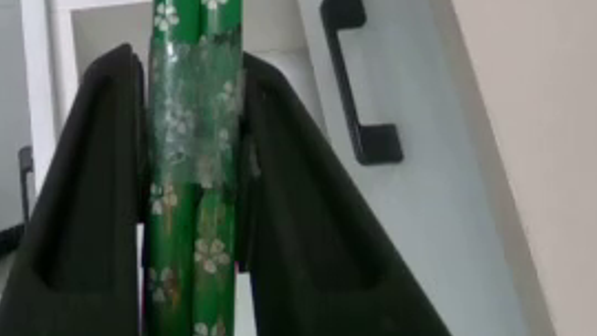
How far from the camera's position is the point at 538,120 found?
28.5 centimetres

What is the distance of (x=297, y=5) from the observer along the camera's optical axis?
629 mm

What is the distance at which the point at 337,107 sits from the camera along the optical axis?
1.611 feet

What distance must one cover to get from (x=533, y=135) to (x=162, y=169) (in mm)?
204

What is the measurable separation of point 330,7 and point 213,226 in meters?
0.33

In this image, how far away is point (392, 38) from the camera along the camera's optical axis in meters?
0.39

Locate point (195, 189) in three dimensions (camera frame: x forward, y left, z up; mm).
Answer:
(108, 16, -3)

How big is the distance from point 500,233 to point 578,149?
0.04m

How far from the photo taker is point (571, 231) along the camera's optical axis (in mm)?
276

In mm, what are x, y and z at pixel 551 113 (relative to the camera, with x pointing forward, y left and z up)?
(287, -88, 20)

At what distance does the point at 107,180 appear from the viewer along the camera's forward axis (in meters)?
0.10

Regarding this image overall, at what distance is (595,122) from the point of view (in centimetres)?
29.0

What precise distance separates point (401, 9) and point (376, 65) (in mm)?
50

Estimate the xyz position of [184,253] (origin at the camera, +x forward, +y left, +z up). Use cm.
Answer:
(10.6, 1.7, -1.3)

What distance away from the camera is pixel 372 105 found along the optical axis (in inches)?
16.79

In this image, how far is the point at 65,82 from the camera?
535mm
